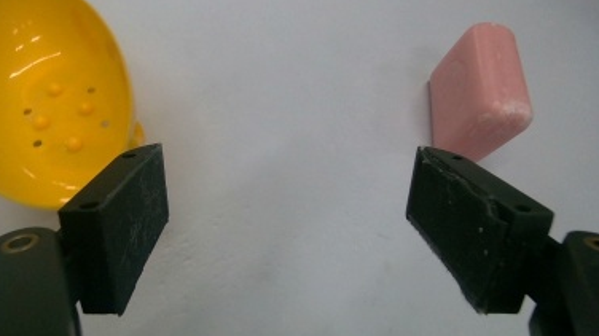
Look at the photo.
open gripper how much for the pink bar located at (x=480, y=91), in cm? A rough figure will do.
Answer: 6 cm
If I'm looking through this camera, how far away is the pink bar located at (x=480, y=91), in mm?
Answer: 188 mm
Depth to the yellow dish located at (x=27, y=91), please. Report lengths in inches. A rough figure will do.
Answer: 7 in
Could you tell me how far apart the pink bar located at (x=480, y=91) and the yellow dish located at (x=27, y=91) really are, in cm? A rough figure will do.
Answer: 24 cm
